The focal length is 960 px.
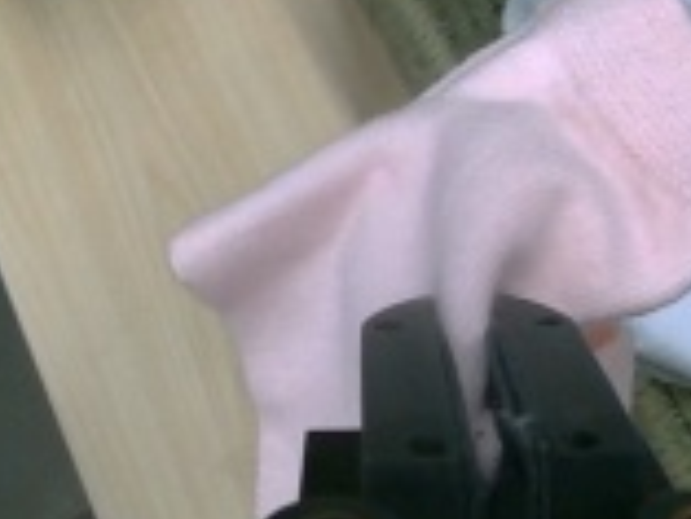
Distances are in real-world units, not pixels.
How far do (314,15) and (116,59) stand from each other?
0.080 m

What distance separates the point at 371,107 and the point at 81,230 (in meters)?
0.119

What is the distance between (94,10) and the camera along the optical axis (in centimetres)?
38.2

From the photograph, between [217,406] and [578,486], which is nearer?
[578,486]

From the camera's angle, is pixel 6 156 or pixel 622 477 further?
pixel 6 156

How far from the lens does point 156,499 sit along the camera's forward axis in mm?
334

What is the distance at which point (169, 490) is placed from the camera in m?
0.334

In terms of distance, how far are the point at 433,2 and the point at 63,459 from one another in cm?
28.0

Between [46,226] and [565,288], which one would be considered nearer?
[565,288]

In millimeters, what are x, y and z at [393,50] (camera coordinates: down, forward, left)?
(-69, 324, -17)

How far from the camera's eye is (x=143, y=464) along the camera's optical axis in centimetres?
33.8

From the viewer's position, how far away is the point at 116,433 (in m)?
0.343

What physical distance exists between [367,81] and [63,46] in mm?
125

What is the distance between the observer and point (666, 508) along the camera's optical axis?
0.071m

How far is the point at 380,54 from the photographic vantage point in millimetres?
346

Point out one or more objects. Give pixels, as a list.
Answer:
- pink sock (481, 208)

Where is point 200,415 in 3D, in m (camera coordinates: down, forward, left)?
(0.055, 0.336, 0.051)

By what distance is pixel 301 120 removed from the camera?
34.9 centimetres
